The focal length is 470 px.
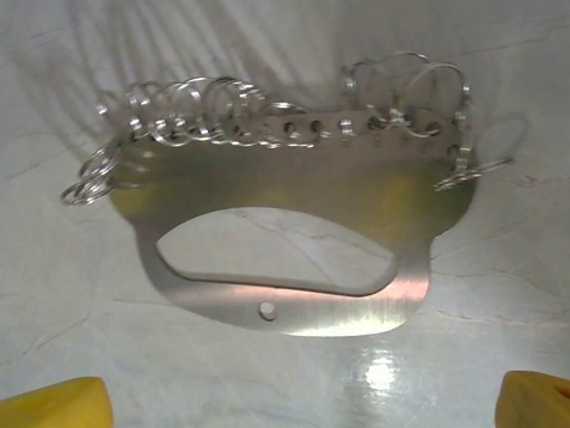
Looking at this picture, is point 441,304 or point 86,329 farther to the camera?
point 86,329

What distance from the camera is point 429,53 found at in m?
0.14

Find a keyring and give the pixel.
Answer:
[312, 175]

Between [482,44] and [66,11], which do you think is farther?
[66,11]

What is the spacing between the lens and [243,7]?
0.17 metres

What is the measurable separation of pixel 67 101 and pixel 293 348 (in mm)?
146

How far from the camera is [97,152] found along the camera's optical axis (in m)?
0.21

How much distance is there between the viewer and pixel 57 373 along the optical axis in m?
0.25

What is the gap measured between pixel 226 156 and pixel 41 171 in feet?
0.35

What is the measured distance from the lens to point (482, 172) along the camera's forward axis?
142mm

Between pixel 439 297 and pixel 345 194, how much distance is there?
46mm

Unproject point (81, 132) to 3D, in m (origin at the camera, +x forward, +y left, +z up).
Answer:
(0.209, 0.090, 0.036)

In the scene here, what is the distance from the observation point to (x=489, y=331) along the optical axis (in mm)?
150

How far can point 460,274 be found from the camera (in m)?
0.15

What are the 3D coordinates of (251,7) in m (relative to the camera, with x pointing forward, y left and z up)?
(0.164, 0.012, 0.072)

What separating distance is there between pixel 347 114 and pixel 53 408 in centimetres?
11.7

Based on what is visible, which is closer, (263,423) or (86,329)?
(263,423)

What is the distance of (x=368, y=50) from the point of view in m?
0.15
